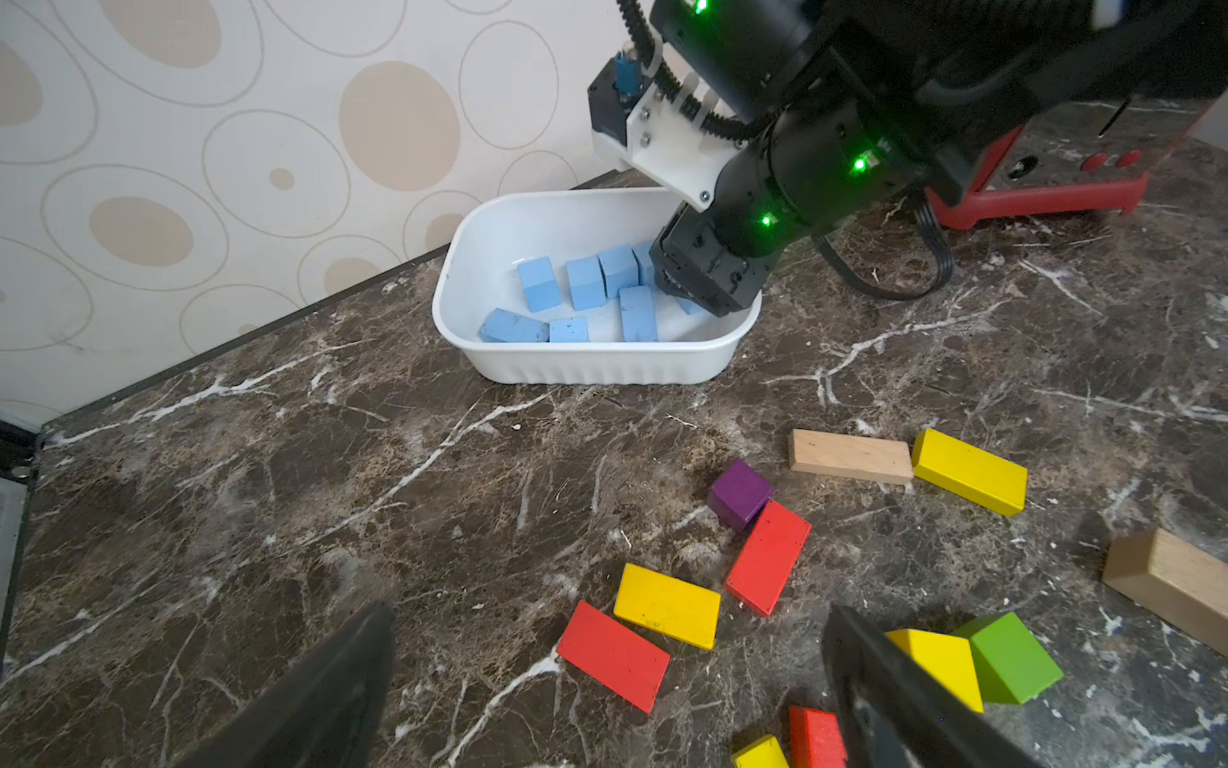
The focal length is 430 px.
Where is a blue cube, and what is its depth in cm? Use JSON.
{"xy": [539, 283], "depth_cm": 37.3}
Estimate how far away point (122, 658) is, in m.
0.278
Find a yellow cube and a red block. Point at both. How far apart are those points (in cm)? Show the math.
Yellow cube: pixel (662, 603), depth ≈ 25.7 cm
Red block: pixel (624, 662), depth ≈ 24.2 cm
Offset in the image plane ≈ 3.4 cm
Depth offset = 25.7 − 24.2 = 1.5 cm
Straight-line distance = √(offset in the image plane² + depth offset²) = √(3.4² + 1.5²) = 3.7 cm
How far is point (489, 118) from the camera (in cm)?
43.4
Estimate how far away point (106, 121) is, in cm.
30.4
